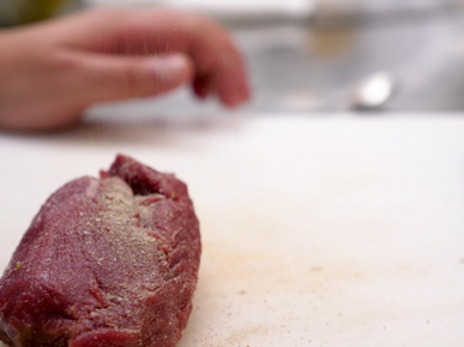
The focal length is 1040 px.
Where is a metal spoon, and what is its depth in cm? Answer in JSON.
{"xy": [373, 92], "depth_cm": 77.3}
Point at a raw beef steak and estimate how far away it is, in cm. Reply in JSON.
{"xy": [103, 274], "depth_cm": 49.1}
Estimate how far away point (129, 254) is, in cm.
50.0
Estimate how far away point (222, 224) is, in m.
0.590
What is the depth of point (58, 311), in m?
0.482
